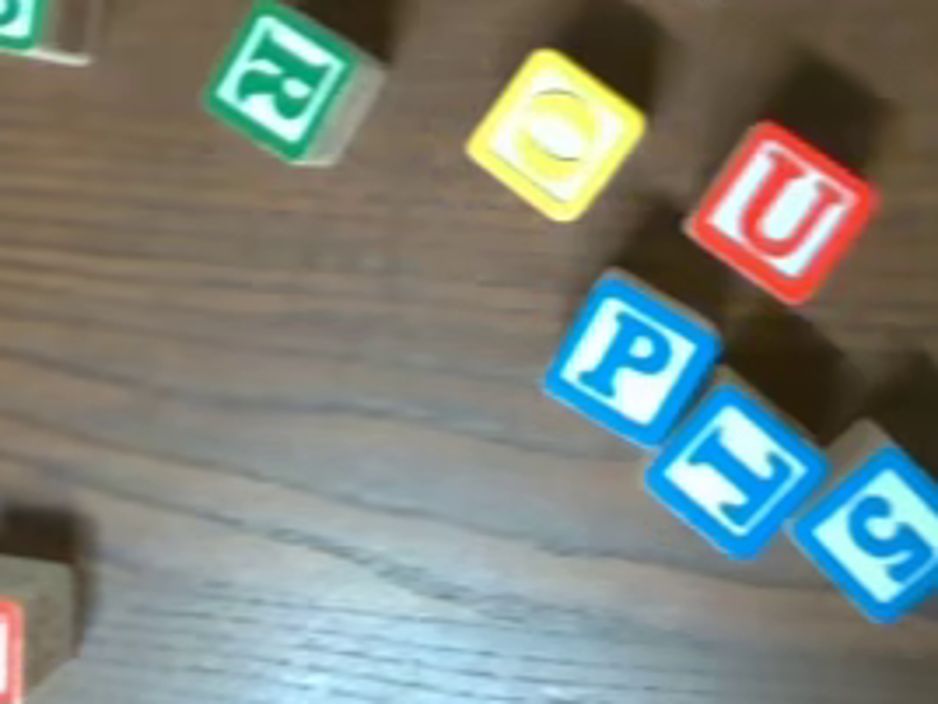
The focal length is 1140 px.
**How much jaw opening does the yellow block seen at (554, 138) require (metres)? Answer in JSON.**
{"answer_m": 0.031}

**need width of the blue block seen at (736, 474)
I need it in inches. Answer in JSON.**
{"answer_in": 1.2}

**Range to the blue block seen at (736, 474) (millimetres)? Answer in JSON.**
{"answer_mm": 254}

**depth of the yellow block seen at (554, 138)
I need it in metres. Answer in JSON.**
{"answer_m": 0.256}

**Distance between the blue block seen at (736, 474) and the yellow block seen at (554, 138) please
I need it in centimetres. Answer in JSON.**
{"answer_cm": 8.6}

